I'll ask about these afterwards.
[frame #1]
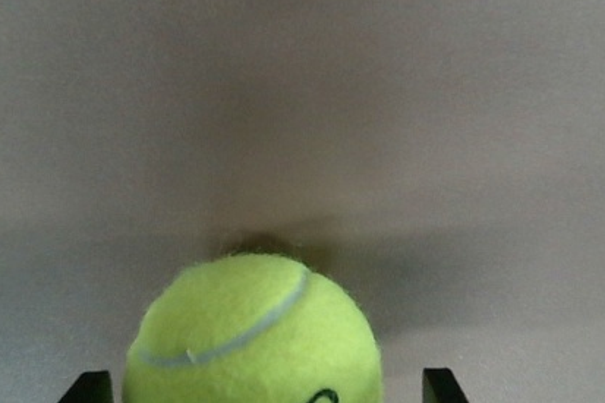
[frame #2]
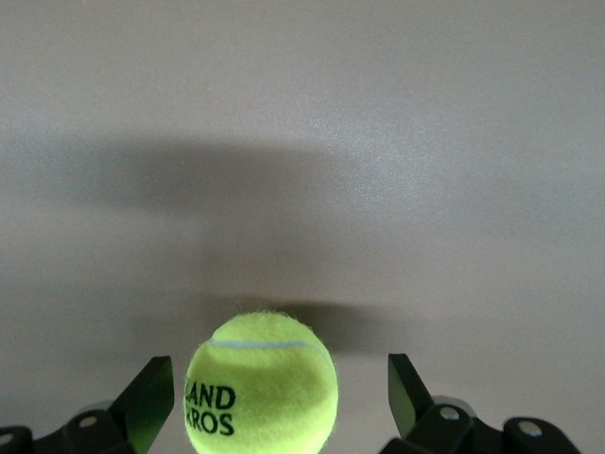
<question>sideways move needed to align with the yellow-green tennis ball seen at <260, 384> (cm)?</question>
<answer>0.6 left</answer>
